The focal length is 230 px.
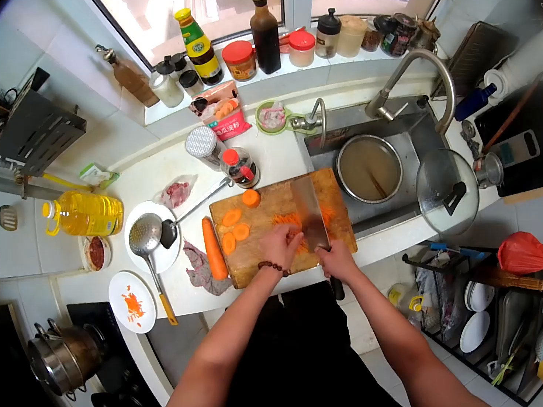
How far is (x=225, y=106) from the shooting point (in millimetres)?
611

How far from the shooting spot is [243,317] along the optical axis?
382 mm

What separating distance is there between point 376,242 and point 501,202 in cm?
91.0

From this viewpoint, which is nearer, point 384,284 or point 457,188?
point 457,188

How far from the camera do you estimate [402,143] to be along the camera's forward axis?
91.9 cm

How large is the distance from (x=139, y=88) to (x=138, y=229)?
445 mm

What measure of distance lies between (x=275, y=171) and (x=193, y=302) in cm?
51.5

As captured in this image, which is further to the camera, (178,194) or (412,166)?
(412,166)

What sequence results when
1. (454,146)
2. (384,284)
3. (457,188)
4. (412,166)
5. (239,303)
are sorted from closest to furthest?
(239,303) → (457,188) → (454,146) → (412,166) → (384,284)

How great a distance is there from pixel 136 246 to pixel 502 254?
131.9 cm

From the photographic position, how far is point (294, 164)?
70.0 centimetres

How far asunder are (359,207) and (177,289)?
29.59 inches

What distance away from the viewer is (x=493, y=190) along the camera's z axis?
59.9 centimetres

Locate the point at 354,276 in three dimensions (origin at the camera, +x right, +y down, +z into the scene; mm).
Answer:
(169, 150, 427)

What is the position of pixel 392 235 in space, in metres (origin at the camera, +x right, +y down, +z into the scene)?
(0.392, 0.105, 0.660)

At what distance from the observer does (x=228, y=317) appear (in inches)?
14.73

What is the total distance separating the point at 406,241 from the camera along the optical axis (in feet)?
2.125

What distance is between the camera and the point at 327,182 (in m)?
0.662

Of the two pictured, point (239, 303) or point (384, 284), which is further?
point (384, 284)

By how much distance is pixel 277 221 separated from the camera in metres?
0.651

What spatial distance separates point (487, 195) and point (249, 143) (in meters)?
0.960

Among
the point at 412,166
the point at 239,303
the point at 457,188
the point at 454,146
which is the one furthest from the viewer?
the point at 412,166

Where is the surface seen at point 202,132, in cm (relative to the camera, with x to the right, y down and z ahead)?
(-18.1, -18.3, 55.4)
